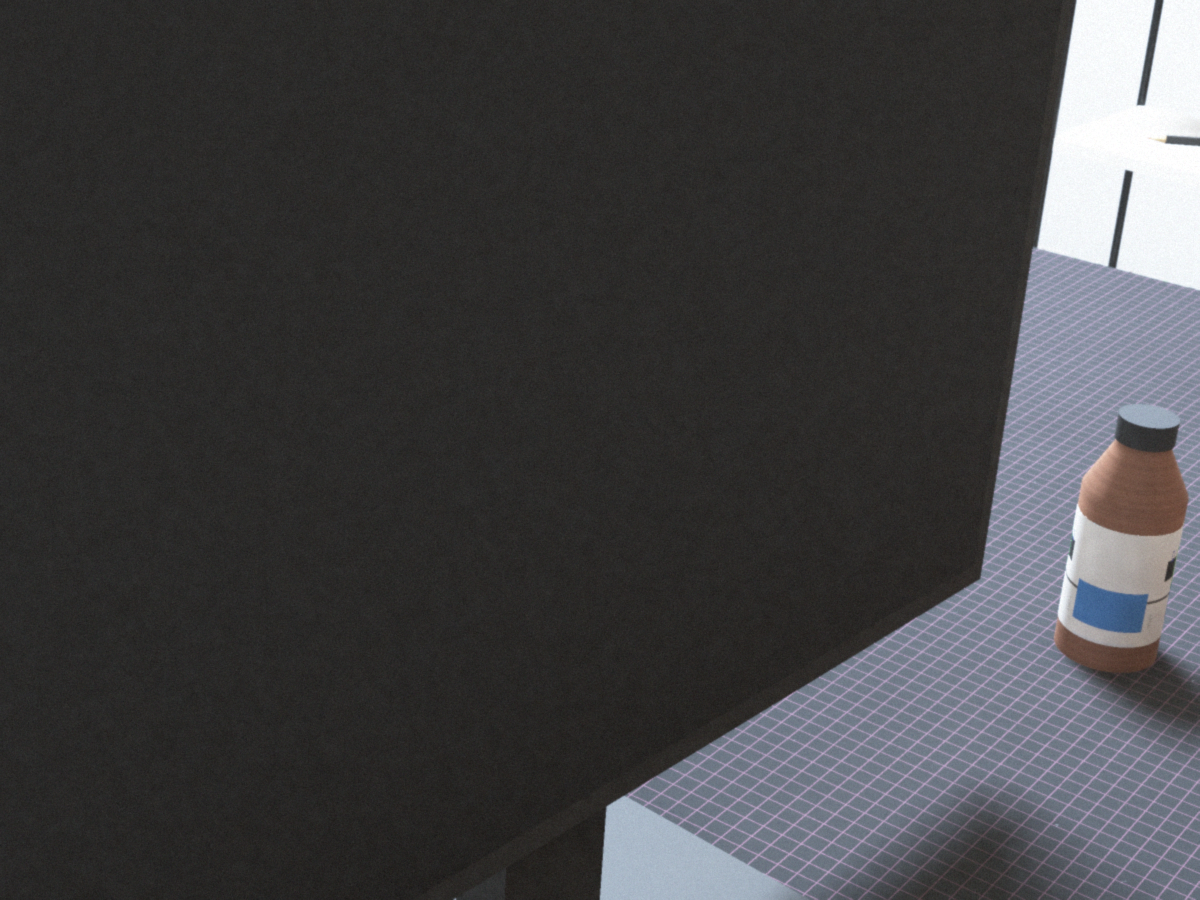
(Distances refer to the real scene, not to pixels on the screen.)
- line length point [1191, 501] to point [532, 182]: 73.2 centimetres
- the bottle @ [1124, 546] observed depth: 97.1 centimetres
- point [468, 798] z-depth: 65.6 centimetres
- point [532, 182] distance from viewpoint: 58.0 centimetres
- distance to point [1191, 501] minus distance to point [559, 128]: 61.2 centimetres
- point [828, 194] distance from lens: 70.4 centimetres
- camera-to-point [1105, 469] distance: 97.4 centimetres
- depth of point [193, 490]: 51.7 centimetres
